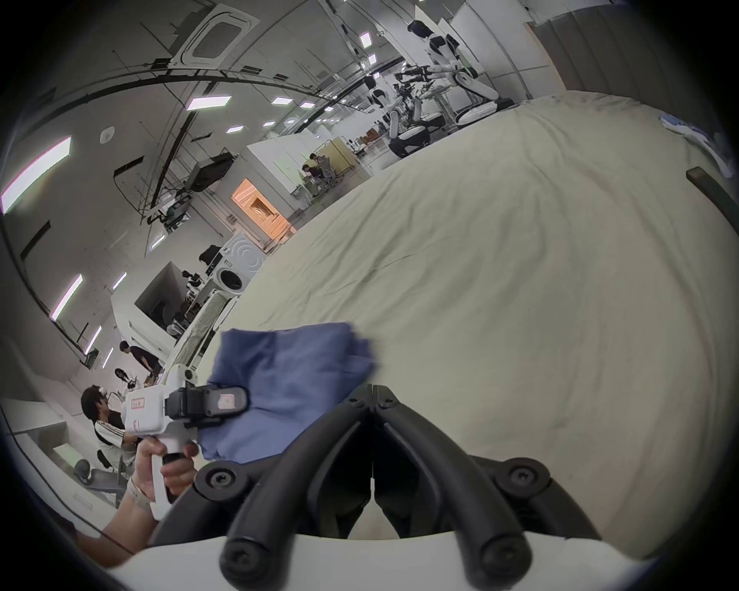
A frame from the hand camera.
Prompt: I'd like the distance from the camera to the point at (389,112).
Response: 9.2 ft

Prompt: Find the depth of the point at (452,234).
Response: 0.9 ft

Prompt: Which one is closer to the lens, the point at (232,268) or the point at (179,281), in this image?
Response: the point at (232,268)

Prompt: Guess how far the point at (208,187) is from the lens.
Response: 20.2 ft

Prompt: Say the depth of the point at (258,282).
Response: 3.1 ft

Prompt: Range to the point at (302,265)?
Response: 2.0 ft

